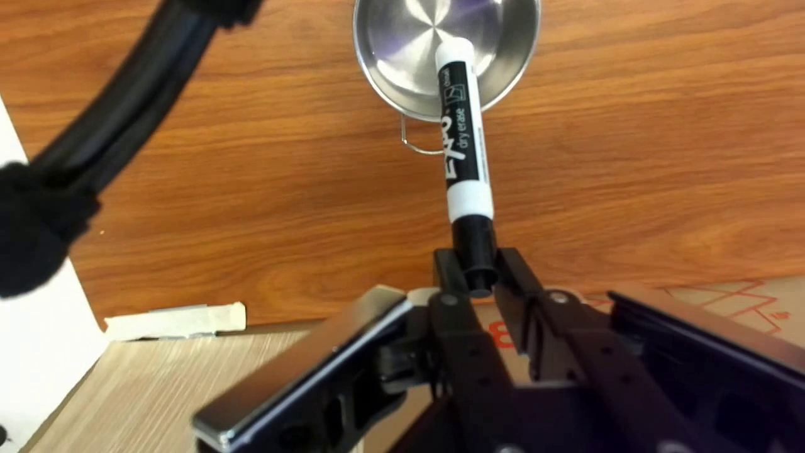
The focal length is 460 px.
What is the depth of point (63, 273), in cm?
38.0
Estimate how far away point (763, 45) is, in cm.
31.4
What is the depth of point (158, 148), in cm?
33.8
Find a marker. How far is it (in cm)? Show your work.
Position in the image: (470, 209)
Edge pixels: (445, 169), (487, 166)
Apparent size = sqrt((487 - 445)^2 + (169 - 166)^2) = 42 px
True size: about 1.7 cm
Depth = focal length * true size / apparent size = 460 * 1.7 / 42 = 18.6 cm
